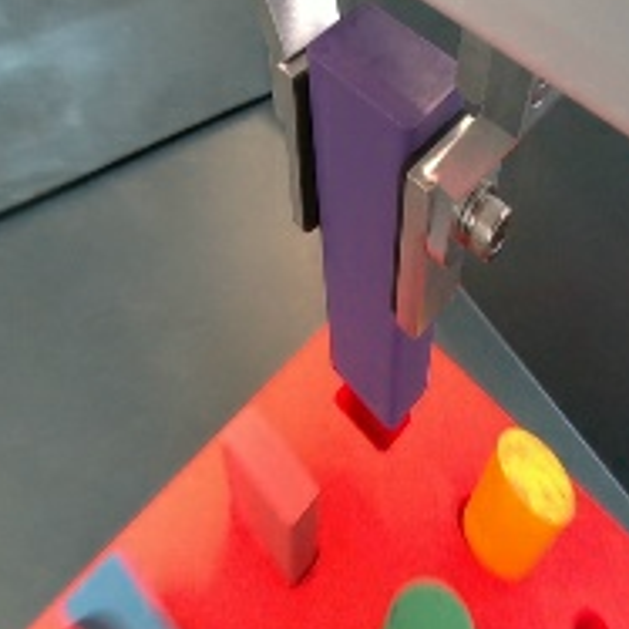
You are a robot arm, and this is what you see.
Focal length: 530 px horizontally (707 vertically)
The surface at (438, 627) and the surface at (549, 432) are 19 cm apart.
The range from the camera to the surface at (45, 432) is 32 cm.
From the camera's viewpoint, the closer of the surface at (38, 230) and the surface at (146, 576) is the surface at (146, 576).
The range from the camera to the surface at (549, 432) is 32 cm.
